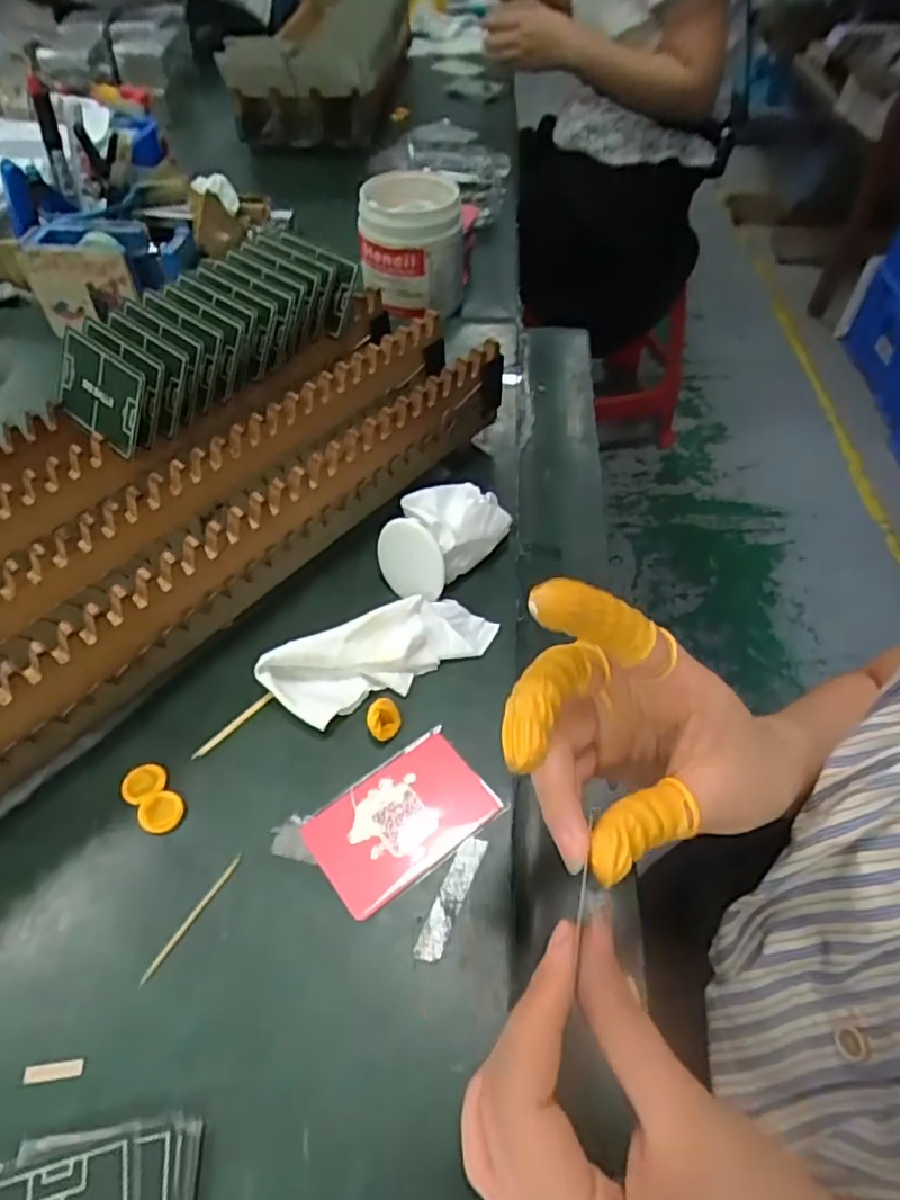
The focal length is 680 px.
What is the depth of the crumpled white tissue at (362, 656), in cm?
37.8
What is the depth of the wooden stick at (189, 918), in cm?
30.4
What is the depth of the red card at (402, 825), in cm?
33.4
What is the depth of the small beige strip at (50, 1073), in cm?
27.1
